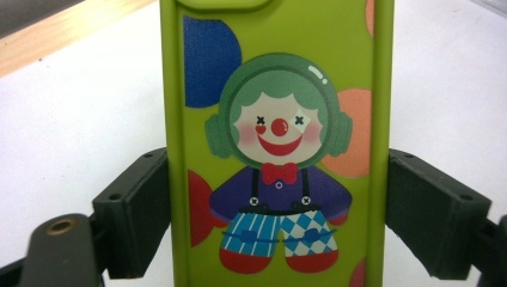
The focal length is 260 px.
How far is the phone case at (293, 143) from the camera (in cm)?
8.0
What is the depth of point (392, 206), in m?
0.080
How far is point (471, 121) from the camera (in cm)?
19.0
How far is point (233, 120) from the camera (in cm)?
7.8
